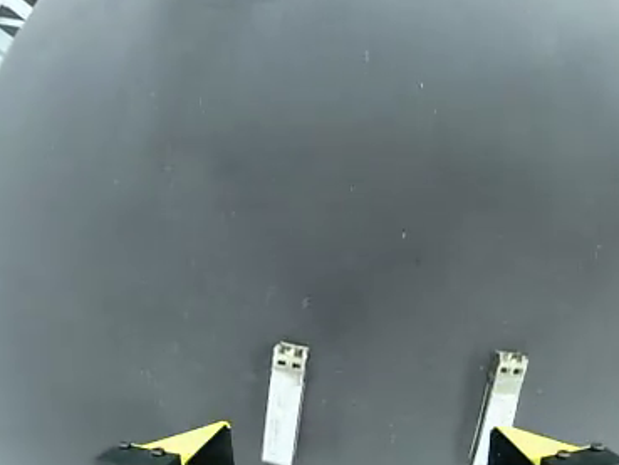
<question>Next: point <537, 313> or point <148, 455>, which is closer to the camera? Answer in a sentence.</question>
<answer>Point <148, 455> sits closer.</answer>
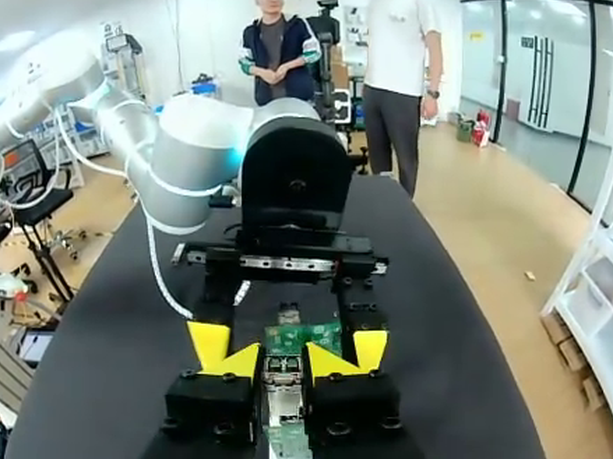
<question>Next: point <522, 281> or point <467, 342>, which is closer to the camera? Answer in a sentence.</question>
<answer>Point <467, 342> sits closer.</answer>
